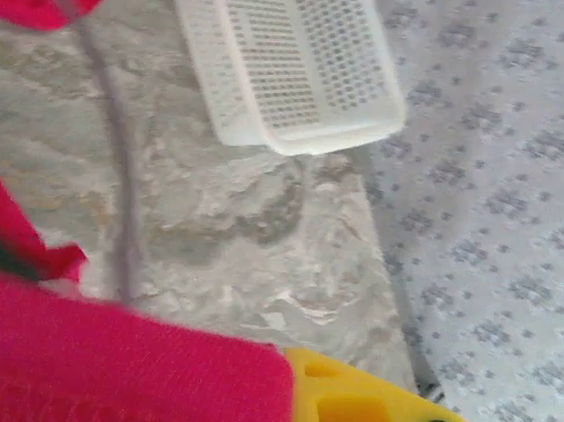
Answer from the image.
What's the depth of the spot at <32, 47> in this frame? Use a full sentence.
From where the picture was taken, the spot at <32, 47> is about 14.4 inches away.
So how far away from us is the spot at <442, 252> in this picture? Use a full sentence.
The estimated depth of the spot at <442, 252> from the camera is 25.8 inches.
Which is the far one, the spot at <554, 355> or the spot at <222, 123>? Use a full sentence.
As for the spot at <554, 355> and the spot at <222, 123>, the farther away is the spot at <554, 355>.
